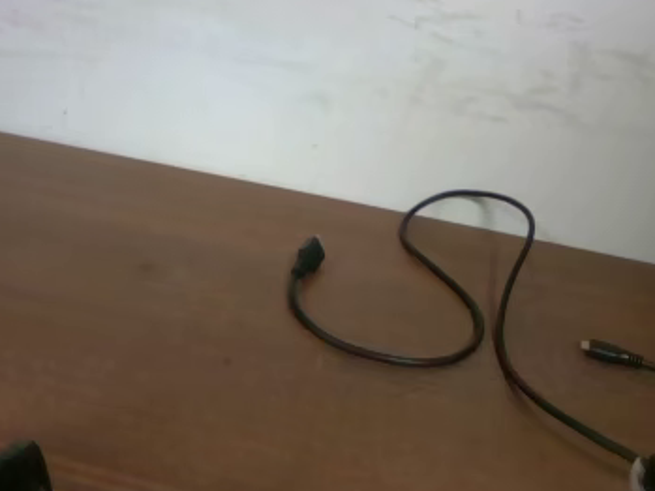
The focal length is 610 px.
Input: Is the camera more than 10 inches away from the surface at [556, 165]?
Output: yes
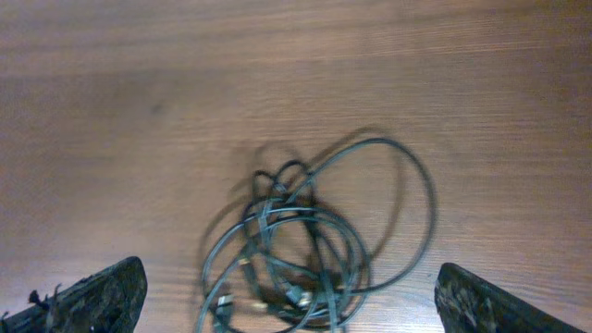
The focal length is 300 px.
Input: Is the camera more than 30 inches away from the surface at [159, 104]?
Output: no
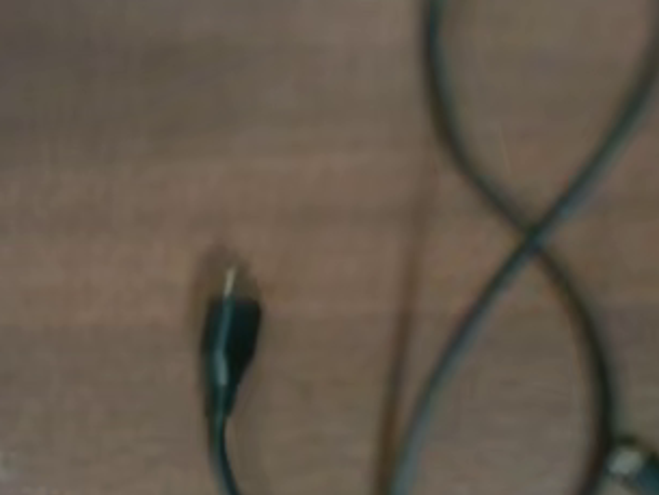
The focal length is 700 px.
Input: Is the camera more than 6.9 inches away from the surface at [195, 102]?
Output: yes
